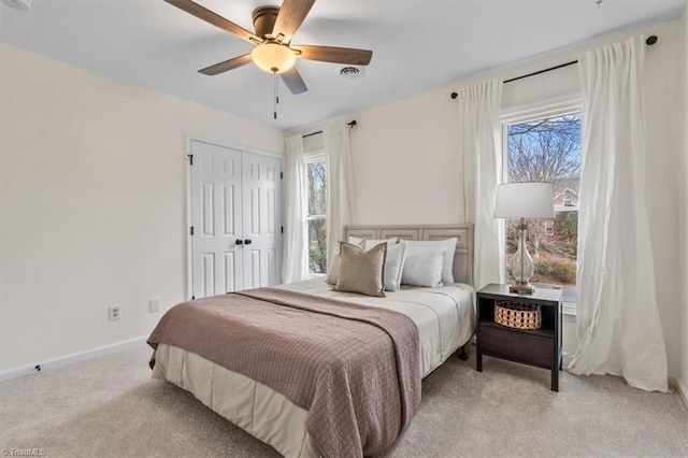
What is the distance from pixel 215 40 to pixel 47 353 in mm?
2868

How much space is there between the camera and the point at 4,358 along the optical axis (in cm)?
248

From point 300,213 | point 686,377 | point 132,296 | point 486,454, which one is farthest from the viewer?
point 300,213

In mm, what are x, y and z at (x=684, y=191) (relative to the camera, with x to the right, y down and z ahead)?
(2233, -243, 2129)

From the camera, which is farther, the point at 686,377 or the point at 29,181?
the point at 29,181

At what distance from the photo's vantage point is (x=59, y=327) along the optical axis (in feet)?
9.04

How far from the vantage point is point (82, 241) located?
9.45ft

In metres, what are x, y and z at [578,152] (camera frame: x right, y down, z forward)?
(1.94, -0.63, 2.68)

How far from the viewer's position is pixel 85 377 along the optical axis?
8.20 feet

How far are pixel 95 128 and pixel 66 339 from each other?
1.87m

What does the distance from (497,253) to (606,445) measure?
152 centimetres

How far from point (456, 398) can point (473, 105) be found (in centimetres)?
247

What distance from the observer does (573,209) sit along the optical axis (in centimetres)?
265

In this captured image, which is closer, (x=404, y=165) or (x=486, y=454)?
(x=486, y=454)

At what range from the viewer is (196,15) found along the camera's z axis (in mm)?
1714

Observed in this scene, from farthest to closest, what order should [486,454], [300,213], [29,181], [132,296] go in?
[300,213] > [132,296] > [29,181] > [486,454]

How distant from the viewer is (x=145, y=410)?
202 cm

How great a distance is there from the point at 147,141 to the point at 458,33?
10.0 feet

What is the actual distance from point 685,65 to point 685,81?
4.5 inches

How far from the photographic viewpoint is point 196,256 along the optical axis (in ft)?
12.2

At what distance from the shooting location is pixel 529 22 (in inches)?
88.7

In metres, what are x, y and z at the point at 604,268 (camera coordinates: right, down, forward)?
(1.91, 0.29, 2.37)

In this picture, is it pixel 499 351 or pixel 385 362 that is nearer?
pixel 385 362
